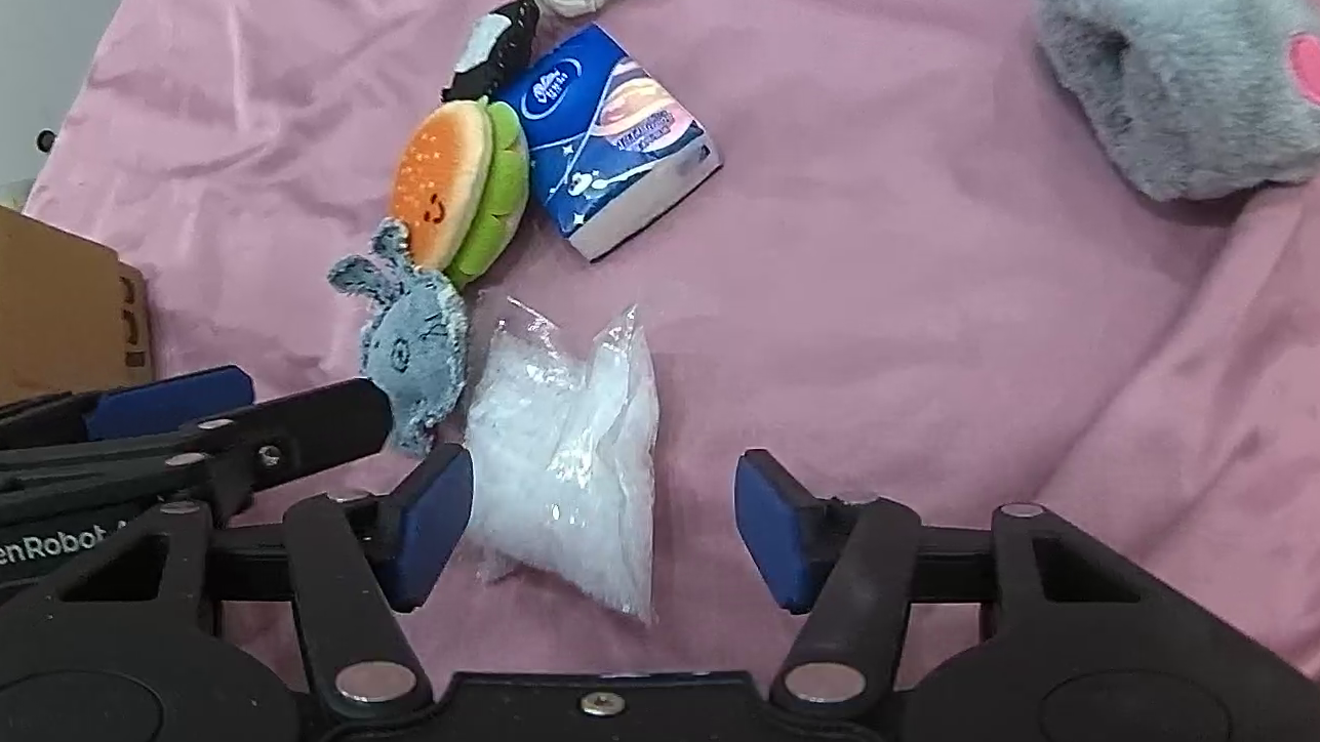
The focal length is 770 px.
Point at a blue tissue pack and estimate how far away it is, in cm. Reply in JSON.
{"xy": [617, 149], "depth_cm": 22.5}
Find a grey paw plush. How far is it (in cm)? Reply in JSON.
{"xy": [412, 353], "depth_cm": 21.9}
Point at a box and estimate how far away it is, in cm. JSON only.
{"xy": [30, 311], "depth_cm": 25.3}
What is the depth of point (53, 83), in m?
1.163
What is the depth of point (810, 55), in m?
0.234
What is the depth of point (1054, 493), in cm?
15.0
